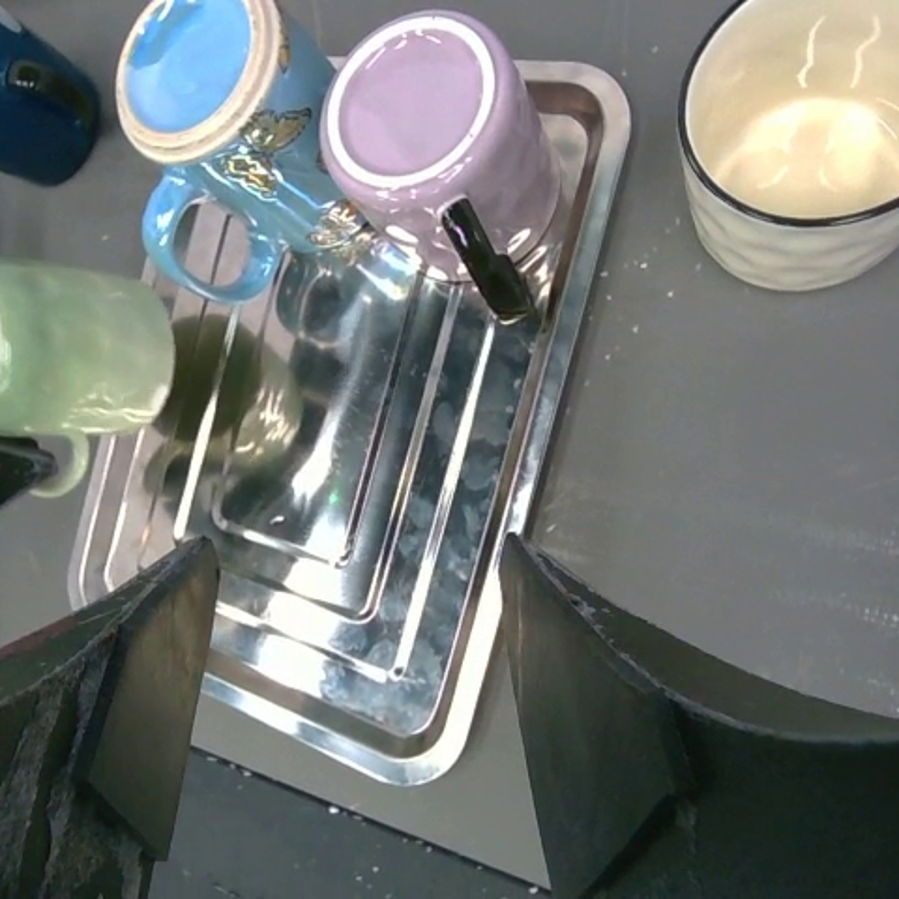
In this shot, which object is farther from the gripper's fingertips, the handle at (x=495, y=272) or the pale green mug at (x=36, y=351)?
[A] the handle [B] the pale green mug
=> [B]
Given the fingertips' 60 cm straight-line range, does the dark blue mug at (x=25, y=88) lie in range?
[A] Yes [B] No
=> [A]
In the image, to move the pale green mug at (x=36, y=351) to the pale blue cup, is the direction down or up?
[A] up [B] down
=> [A]
Moving the pale green mug at (x=36, y=351) horizontally to reach the pale blue cup: right or left?
[A] left [B] right
=> [B]
